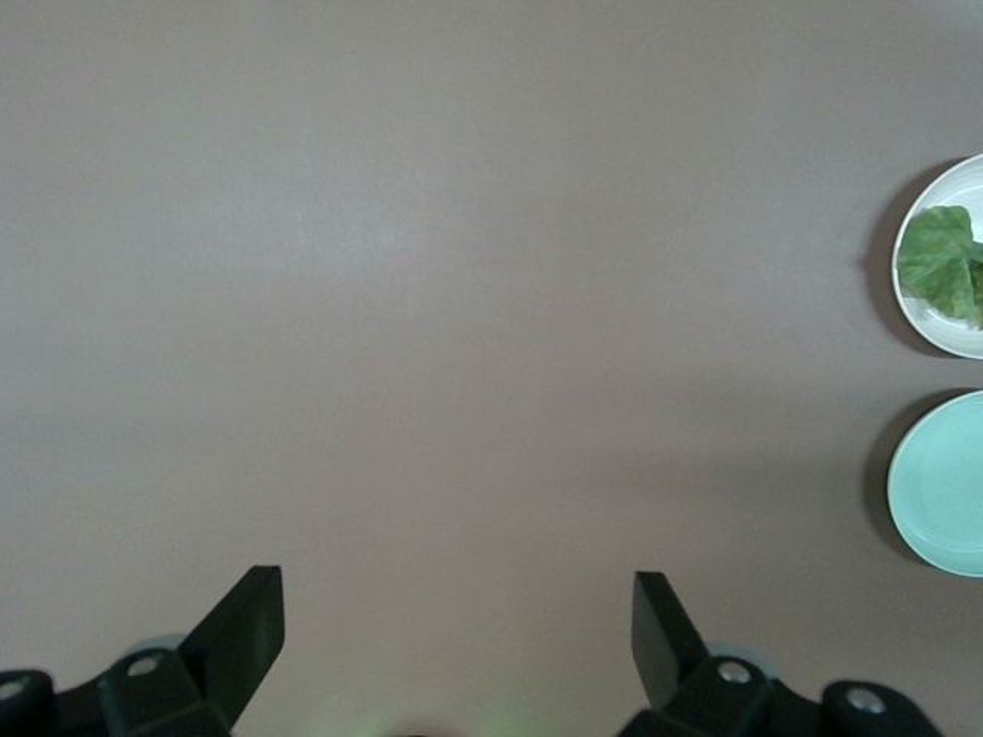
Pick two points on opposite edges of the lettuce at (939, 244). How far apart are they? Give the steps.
True size ~ 10.2 cm
Edge pixels: (939, 206), (939, 312)
Size in the image = 312 - 206 = 106 px
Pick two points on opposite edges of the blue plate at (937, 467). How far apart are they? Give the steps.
True size ~ 16.6 cm
Edge pixels: (935, 409), (935, 565)
Size in the image = 565 - 409 = 156 px
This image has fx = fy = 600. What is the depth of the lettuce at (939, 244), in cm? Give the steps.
Distance from the camera = focal length * true size / size in the image = 600 * 10.2 / 106 = 57.7 cm
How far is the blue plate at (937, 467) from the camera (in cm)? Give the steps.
Distance from the camera = focal length * true size / size in the image = 600 * 16.6 / 156 = 63.8 cm
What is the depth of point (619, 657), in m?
0.669
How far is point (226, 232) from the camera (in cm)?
62.5
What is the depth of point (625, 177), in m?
0.597
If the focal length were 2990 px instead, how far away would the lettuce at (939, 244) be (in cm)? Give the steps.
Distance from the camera = focal length * true size / size in the image = 2990 * 10.2 / 106 = 287.7 cm
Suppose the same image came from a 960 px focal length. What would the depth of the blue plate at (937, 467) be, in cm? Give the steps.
Distance from the camera = focal length * true size / size in the image = 960 * 16.6 / 156 = 102.2 cm
